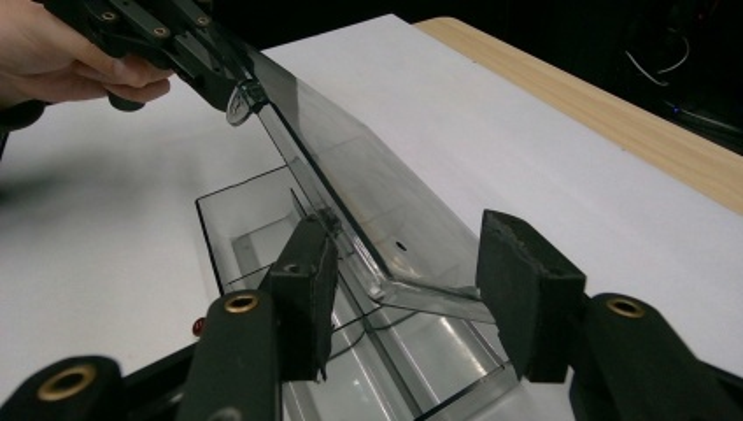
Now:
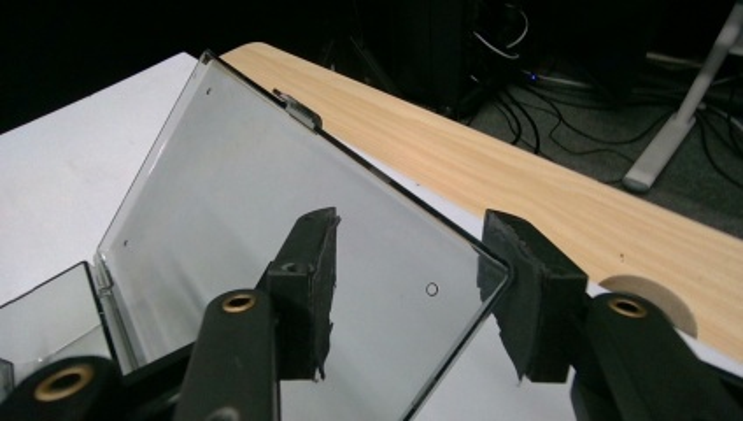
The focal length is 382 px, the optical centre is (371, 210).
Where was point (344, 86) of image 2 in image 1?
[537, 66]
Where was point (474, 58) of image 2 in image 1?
[617, 78]
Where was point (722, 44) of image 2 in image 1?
out of view
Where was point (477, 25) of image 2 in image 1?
[631, 44]
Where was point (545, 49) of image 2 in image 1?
[699, 83]
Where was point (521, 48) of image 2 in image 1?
[673, 76]
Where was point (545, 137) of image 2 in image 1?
hidden
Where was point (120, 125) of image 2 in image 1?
[346, 60]
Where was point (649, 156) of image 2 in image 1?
out of view
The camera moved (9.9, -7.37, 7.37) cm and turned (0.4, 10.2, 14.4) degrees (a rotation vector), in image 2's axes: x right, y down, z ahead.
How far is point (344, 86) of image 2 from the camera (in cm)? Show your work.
In image 1: (537, 66)
Lens distortion: small
Corrected for the turn = (537, 66) rotated by (-0.4, -10.2, -14.4) degrees = (424, 49)
Shift in x = 424 - 344 = 80 px
Pixels from centre = 424 - 371 = 53 px
Depth = (focal length · move right - pixels from centre · move ahead) / shift = (382 · 9.9 - 53 · 7.37) / 80 = (3781.8 - 390.61) / 80 = 3391.19 / 80 = 42.4 cm
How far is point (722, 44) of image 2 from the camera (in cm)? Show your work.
In image 1: out of view, so can't triangulate
Depth ≈ 111.1 cm
